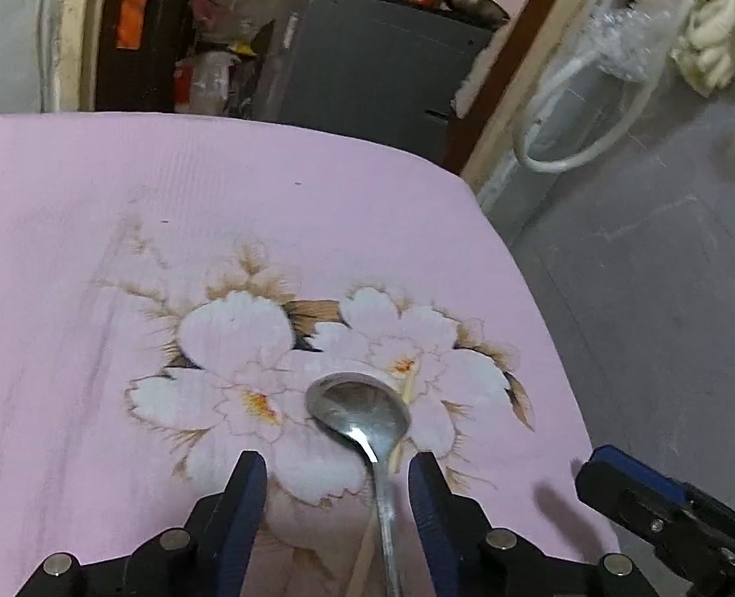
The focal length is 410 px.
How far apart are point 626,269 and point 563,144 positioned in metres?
0.250

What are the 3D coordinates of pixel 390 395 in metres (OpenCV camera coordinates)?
(0.010, 0.041, 0.171)

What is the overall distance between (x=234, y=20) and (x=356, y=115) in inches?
36.46

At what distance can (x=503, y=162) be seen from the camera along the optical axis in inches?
26.56

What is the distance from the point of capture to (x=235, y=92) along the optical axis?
4.348ft

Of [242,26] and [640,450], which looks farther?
[242,26]

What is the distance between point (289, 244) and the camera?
0.726 feet

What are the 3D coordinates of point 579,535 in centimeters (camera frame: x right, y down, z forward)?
(10.8, 11.1, 15.5)

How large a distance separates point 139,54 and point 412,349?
1382 mm

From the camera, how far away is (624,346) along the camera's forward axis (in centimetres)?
51.4

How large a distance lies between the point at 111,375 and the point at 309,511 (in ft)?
0.305

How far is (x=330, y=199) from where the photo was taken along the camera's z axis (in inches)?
10.34

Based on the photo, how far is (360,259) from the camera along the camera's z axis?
0.232m

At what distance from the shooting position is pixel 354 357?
184mm

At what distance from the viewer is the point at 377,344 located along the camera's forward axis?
194mm

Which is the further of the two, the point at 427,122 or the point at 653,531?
the point at 427,122

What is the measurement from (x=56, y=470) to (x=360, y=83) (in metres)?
0.974

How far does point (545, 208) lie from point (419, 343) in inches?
24.82

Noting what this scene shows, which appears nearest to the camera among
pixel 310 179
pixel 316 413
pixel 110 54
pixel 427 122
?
pixel 316 413

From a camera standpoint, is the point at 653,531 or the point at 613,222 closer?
the point at 653,531

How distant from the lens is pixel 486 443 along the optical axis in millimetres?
175

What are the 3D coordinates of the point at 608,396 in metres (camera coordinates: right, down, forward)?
(0.368, 0.133, 0.525)

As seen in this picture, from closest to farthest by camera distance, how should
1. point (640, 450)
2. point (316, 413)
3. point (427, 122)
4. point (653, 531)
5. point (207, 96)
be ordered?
point (653, 531) < point (316, 413) < point (640, 450) < point (427, 122) < point (207, 96)
